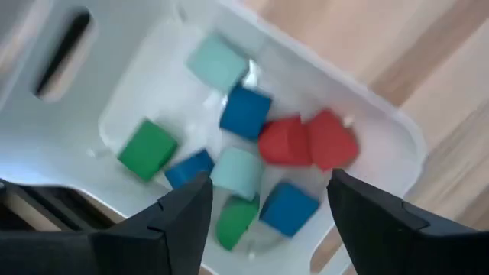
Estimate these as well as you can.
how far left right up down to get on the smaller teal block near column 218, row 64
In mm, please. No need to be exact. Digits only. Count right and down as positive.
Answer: (-32, -45)
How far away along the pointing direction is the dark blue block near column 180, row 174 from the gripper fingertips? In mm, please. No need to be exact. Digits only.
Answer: 69
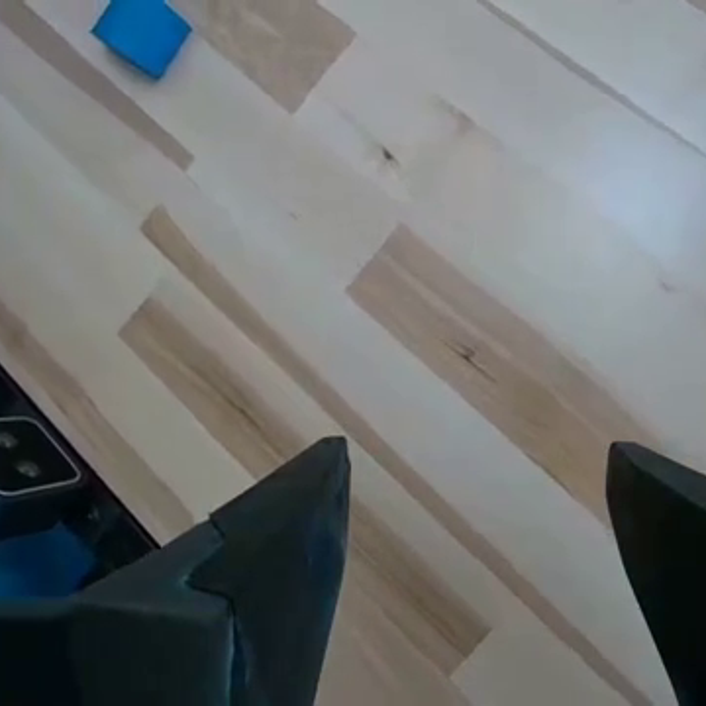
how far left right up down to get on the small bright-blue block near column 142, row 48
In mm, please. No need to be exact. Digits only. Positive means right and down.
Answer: (-139, -86)
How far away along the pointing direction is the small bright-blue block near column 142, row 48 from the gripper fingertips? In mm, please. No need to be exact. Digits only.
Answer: 225
